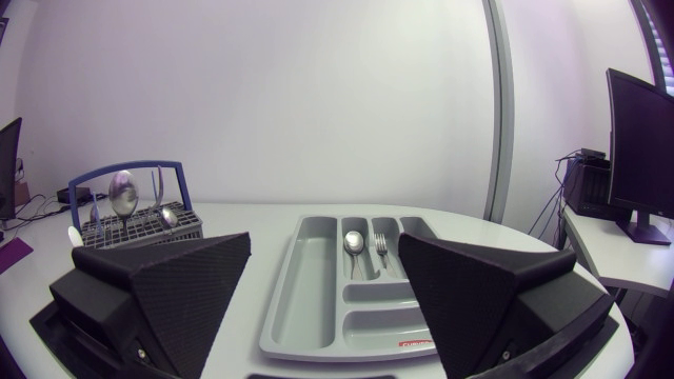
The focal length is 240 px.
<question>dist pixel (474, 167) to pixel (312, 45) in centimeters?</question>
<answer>75.8 centimetres</answer>
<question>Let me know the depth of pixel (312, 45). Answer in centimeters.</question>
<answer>71.3 centimetres</answer>
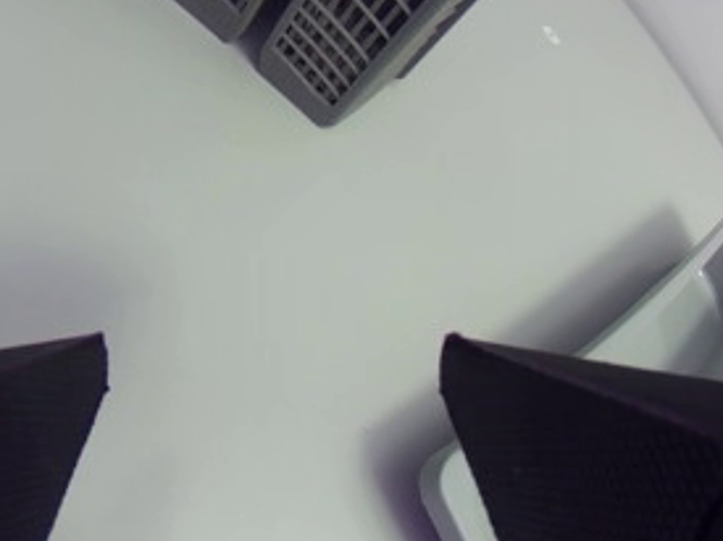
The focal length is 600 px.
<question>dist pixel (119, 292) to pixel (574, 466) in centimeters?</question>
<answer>16.7 centimetres</answer>
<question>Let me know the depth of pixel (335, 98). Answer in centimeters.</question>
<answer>25.6 centimetres</answer>
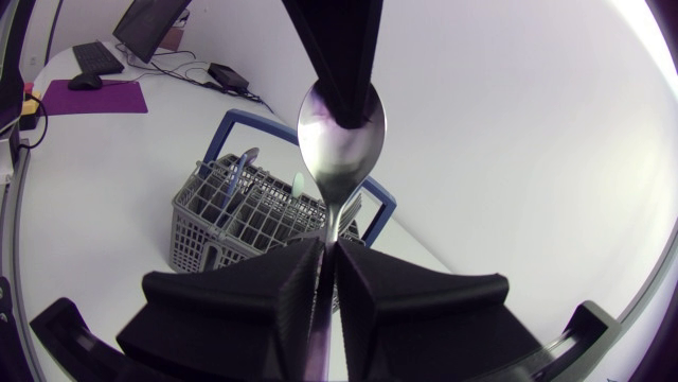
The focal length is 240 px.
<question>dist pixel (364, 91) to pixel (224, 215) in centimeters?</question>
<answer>19.4 centimetres</answer>
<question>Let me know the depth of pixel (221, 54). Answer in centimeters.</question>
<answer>121.1 centimetres</answer>
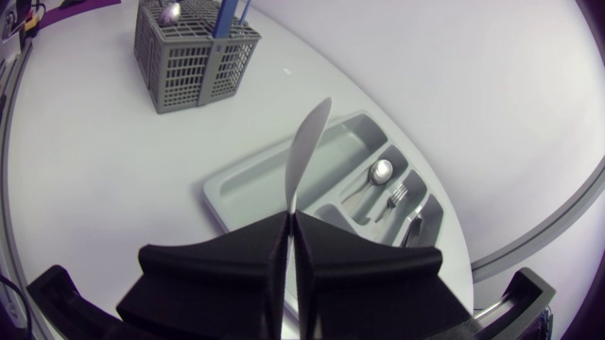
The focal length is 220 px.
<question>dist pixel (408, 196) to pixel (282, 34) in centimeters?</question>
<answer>64.5 centimetres</answer>
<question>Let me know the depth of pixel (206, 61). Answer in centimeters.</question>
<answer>24.4 centimetres</answer>
